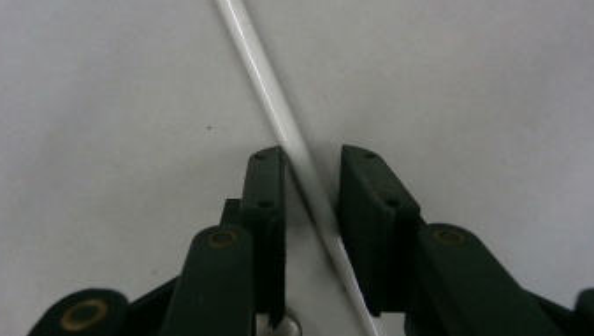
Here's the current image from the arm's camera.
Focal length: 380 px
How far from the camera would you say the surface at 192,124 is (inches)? 4.2 in.
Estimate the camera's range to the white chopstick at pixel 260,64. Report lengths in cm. 10.6 cm.
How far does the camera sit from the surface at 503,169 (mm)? 115 mm.
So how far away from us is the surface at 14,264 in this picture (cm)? 10.6 cm.
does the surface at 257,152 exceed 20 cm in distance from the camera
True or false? False.
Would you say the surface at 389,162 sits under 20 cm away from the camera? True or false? True.
